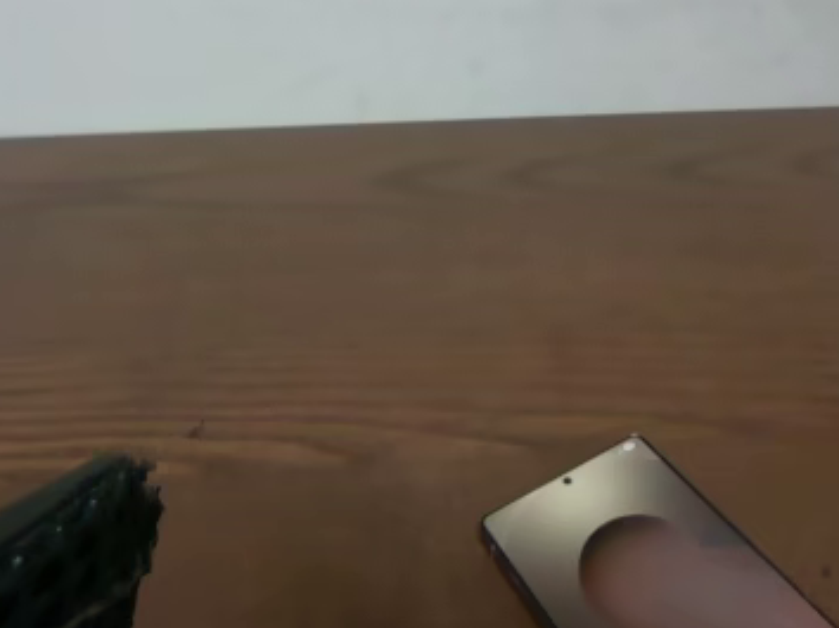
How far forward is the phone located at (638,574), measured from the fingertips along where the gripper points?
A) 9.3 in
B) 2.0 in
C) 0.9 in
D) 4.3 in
D
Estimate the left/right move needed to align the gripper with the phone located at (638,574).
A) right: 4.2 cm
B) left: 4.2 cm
A
